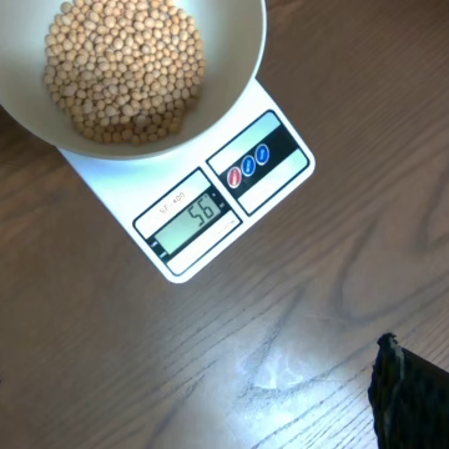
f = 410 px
### To get my fingers lined up with the display, which way and how far do I move sideways? Roughly is fine.
1 centimetre to the right.

### Relative to the gripper's current aim, how far over and up or down is the bowl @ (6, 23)? Roughly is fine.
11 centimetres to the left, 7 centimetres up.

### Where along the depth axis is the display, counting from the camera? Roughly is fine.
31 centimetres.

### I need the approach-axis distance from the fingertips to the bowl. Roughly is fine.
21 centimetres.

